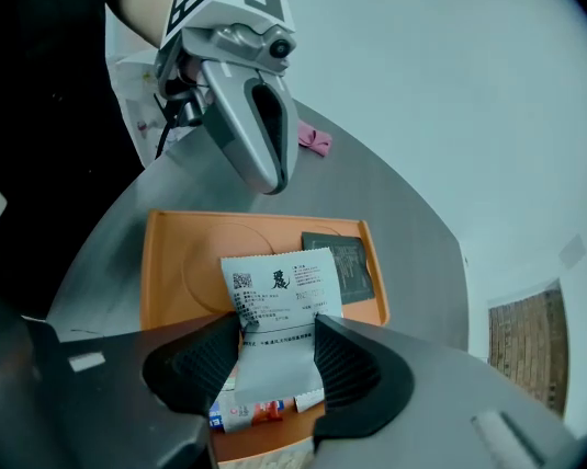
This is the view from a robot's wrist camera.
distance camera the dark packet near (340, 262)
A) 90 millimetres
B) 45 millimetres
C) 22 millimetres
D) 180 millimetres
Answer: D
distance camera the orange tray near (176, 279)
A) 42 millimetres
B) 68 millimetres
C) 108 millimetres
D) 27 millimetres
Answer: C
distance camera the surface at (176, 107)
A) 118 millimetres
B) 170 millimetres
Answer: A
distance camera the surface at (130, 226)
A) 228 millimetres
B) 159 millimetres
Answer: B
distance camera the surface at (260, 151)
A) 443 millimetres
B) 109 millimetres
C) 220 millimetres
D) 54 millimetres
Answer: B
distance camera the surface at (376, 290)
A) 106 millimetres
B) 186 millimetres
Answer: B
